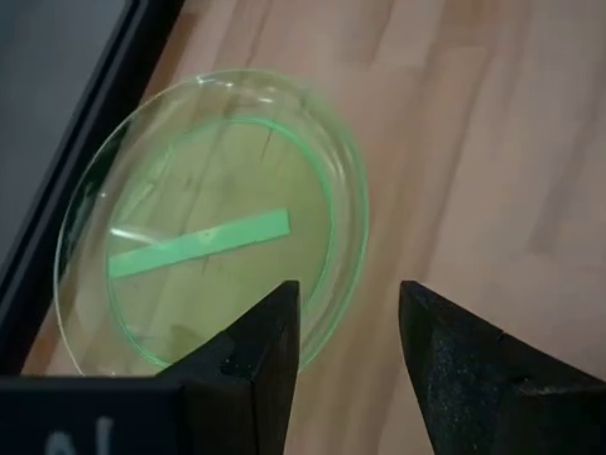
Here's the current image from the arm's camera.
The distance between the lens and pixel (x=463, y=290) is 138 mm.
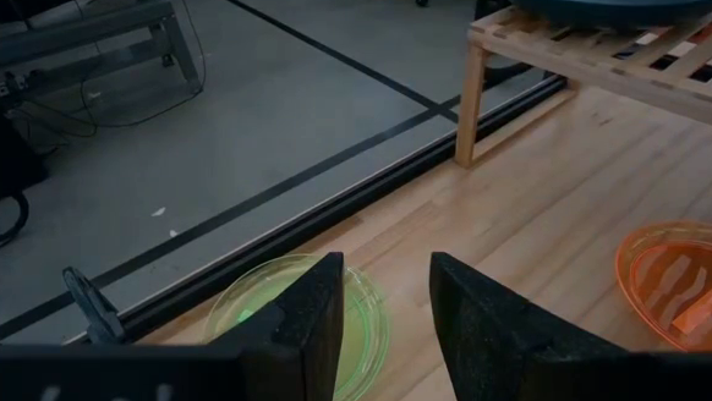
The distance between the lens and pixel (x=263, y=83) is 2638 mm.
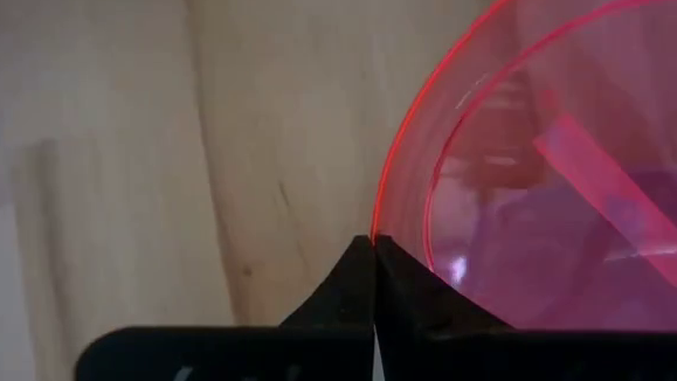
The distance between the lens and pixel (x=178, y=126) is 165 mm.
